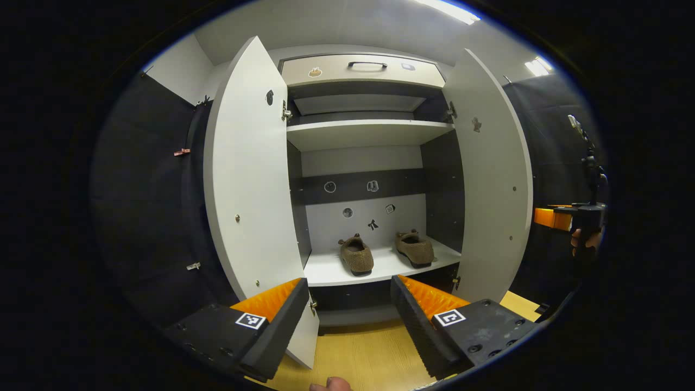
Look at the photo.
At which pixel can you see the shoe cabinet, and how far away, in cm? column 364, row 136, 51.5 centimeters
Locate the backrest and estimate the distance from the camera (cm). I don't see any backrest in this image.
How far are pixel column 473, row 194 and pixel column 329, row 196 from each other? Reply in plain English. The actual distance between pixel column 473, row 194 and pixel column 329, row 196 is close to 48.9 centimeters.
